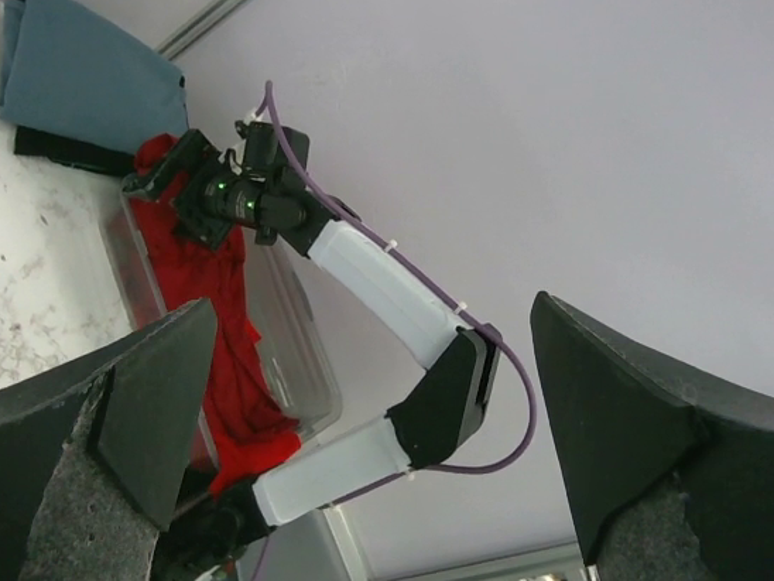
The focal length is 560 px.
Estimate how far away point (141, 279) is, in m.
0.734
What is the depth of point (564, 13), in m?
0.762
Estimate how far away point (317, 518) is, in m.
0.880
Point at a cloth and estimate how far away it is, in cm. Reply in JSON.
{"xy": [78, 79], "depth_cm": 72.6}
